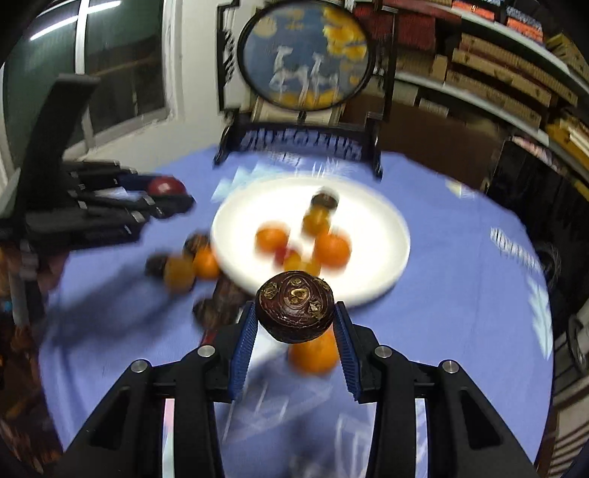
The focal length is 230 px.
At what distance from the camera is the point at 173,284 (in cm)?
22.0

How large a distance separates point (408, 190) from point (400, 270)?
293 mm

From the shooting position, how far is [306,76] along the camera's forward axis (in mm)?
420

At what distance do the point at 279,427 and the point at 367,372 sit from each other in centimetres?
13.1

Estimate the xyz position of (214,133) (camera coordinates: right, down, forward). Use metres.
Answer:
(-0.530, -0.703, 1.364)

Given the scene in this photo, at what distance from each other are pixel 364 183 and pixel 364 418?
0.421 metres

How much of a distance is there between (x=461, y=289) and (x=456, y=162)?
94.6 centimetres

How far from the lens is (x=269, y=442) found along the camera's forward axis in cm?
12.8

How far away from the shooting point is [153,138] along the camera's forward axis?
1067 millimetres

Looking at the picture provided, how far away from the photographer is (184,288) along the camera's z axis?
0.226m

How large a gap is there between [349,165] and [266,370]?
0.481 metres

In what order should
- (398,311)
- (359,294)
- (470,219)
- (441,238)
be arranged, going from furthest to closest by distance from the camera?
(470,219) → (441,238) → (398,311) → (359,294)

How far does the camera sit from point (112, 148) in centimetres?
88.7

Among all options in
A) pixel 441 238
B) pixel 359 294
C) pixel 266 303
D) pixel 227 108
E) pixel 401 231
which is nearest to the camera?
pixel 266 303

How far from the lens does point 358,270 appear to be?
266 millimetres

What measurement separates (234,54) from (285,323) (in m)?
0.570

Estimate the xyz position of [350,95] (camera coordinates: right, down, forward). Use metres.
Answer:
(0.122, -0.320, 0.434)

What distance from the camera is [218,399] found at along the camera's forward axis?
0.062 meters

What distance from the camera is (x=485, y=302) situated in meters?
0.225

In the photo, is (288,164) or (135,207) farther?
(288,164)

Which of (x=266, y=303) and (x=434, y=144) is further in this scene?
(x=434, y=144)

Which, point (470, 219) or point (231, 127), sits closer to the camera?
point (470, 219)

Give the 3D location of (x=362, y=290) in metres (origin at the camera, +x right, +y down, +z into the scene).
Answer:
(0.066, 0.050, 0.214)
